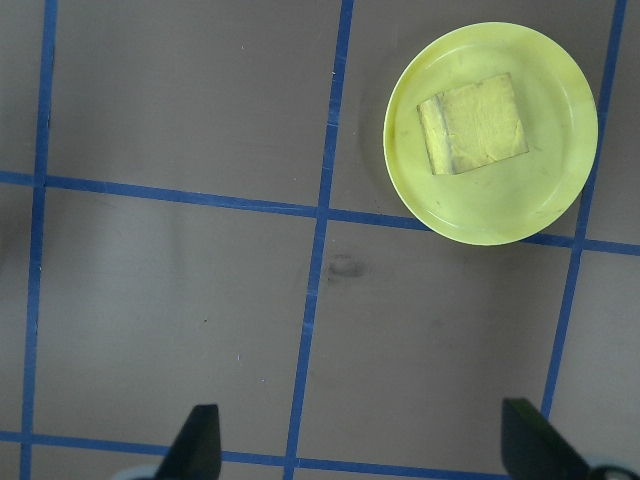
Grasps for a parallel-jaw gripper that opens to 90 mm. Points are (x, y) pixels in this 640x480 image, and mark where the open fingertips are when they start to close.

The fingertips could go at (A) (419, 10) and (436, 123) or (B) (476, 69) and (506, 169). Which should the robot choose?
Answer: B

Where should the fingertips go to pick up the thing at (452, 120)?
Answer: [[439, 82], [494, 173]]

